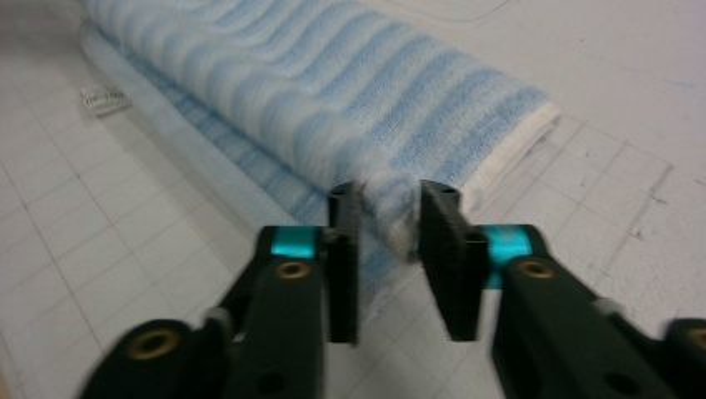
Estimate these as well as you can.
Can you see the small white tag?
yes
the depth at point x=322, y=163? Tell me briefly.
About 12.1 centimeters from the camera.
